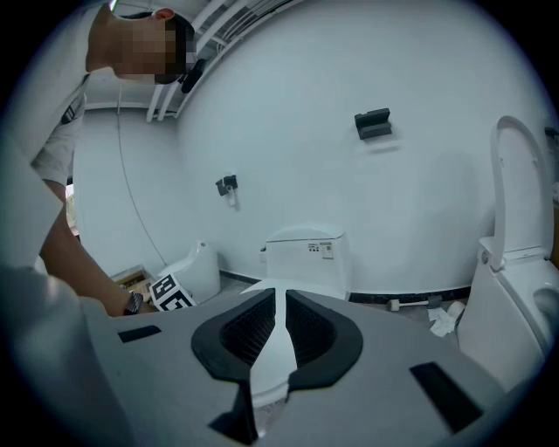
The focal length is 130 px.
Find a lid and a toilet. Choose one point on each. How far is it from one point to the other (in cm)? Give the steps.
Lid: pixel (311, 231), depth ≈ 53.0 cm
Toilet: pixel (307, 258), depth ≈ 55.2 cm
Difference in the image plane ≈ 11.8 cm
Depth difference = 55.2 − 53.0 = 2.2 cm
Total distance = √(difference in the image plane² + depth difference²) = √(11.8² + 2.2²) = 12.0 cm
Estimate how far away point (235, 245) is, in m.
1.321
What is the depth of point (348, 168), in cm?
62.3
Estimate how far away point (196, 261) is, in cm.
113.1
